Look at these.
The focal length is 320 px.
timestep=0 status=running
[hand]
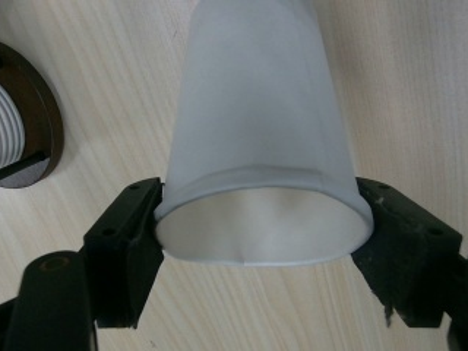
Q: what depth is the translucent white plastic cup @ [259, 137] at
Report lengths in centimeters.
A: 6.0 cm.
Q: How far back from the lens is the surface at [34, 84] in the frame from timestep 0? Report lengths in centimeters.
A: 20.1 cm.
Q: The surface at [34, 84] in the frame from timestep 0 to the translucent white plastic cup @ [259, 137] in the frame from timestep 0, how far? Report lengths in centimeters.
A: 20.1 cm.
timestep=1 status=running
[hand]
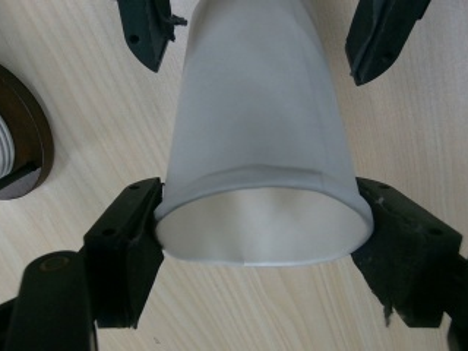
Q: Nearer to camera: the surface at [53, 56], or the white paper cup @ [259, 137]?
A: The white paper cup @ [259, 137].
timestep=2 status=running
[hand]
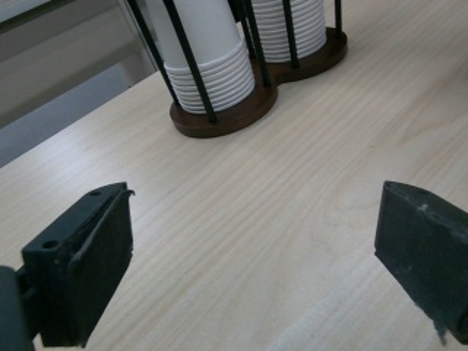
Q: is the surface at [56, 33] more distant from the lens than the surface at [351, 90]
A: Yep.
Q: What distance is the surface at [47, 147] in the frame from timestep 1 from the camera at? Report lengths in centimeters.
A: 21.8 cm.
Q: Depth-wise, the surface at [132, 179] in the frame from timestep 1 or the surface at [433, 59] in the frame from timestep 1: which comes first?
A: The surface at [433, 59] in the frame from timestep 1.
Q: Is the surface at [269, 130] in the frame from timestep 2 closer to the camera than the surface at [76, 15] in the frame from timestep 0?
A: Nope.
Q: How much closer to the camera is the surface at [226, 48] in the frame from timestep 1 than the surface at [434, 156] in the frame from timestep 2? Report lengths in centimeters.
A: 12.0 cm.
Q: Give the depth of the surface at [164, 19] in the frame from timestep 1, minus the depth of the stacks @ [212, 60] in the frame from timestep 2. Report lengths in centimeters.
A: -15.5 cm.
